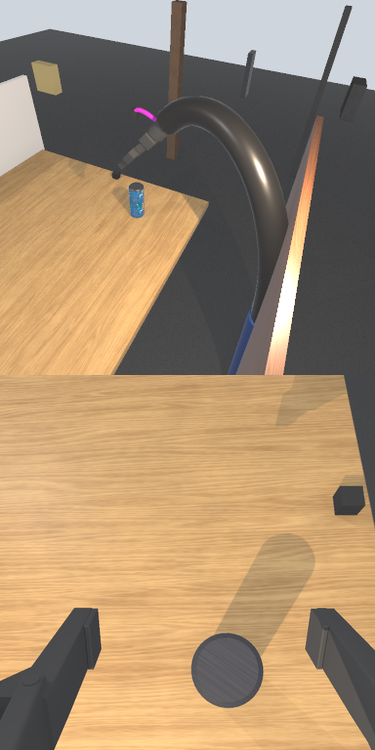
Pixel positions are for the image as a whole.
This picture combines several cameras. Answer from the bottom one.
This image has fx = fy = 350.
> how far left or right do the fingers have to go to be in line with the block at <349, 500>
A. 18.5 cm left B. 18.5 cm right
B
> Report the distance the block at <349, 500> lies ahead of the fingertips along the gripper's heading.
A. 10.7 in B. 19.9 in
A
